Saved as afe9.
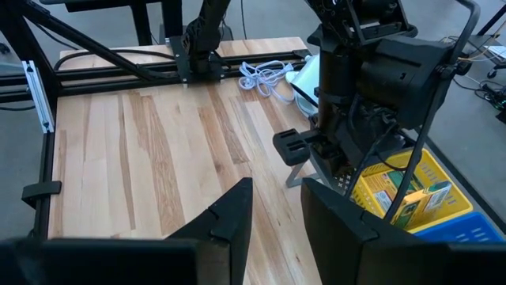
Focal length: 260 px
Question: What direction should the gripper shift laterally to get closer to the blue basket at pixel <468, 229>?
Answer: Right

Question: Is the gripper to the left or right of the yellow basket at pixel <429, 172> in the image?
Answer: Left

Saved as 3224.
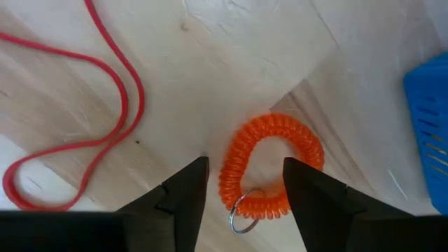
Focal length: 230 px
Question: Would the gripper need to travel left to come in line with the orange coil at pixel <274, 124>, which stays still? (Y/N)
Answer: N

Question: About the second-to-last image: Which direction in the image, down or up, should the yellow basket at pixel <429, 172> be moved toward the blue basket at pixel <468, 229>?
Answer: Down

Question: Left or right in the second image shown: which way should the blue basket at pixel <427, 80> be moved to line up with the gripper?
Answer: Left

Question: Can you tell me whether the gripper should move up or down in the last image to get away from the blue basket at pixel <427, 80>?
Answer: Down

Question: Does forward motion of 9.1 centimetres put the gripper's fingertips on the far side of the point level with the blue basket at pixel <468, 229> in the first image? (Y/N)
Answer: N

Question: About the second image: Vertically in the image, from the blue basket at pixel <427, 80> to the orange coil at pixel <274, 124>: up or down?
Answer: Down

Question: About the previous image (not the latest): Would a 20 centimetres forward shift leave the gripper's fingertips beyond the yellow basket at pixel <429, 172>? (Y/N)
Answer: N

